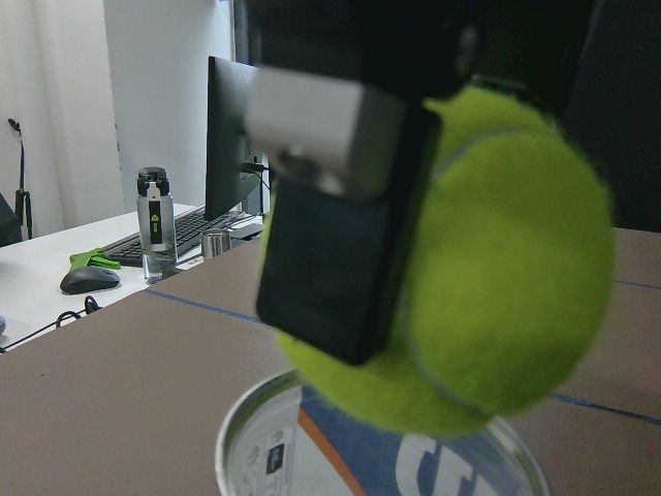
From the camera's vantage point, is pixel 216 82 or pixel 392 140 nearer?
pixel 392 140

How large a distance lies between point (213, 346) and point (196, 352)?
0.023 m

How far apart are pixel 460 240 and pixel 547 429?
421mm

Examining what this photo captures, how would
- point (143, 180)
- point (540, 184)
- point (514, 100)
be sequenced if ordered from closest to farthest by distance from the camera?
point (540, 184)
point (514, 100)
point (143, 180)

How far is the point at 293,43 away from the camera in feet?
0.270

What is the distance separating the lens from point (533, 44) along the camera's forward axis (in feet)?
0.477

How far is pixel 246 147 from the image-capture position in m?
1.234

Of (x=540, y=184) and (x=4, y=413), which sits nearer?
(x=540, y=184)

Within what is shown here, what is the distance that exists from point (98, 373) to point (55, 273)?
2.202 ft

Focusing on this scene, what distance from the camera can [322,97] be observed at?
0.081 meters

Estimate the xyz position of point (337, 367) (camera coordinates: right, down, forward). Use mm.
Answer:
(2, 30, 122)

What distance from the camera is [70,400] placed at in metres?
0.469

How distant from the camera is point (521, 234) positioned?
10.2 cm

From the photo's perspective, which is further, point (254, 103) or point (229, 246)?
point (229, 246)

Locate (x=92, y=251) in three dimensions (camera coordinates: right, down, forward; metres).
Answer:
(-0.584, 0.002, 1.176)

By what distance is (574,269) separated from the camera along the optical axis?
10.5cm

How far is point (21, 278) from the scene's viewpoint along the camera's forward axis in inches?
40.90

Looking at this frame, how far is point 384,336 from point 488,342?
0.073ft

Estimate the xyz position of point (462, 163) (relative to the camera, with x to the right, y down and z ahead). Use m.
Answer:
(0.029, -0.019, 0.105)

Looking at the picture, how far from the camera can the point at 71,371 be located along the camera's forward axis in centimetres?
51.6

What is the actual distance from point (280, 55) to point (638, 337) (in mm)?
696

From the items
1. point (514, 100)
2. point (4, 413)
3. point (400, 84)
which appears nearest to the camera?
point (400, 84)

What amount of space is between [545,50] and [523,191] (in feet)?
0.229
